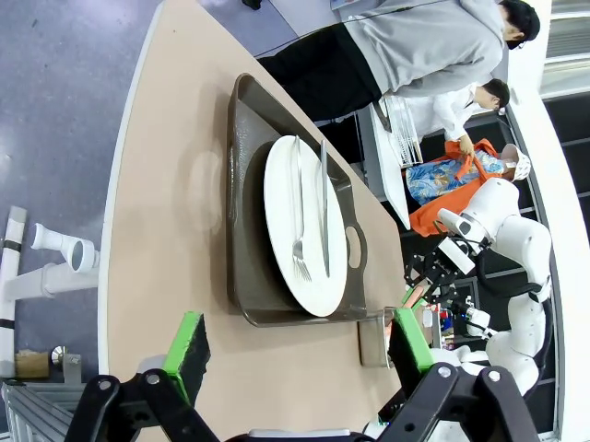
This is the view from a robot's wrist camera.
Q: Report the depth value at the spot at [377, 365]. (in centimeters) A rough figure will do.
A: 59 cm.
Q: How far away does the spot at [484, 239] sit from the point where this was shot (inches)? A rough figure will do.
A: 24 in from the camera.
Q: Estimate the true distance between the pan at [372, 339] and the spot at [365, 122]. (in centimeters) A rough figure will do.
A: Close to 111 cm.
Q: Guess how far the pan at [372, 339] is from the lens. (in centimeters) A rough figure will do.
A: 60 cm from the camera.
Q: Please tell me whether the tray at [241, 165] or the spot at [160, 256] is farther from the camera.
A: My answer is the tray at [241, 165].
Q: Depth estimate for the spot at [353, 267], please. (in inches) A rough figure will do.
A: Roughly 27 in.
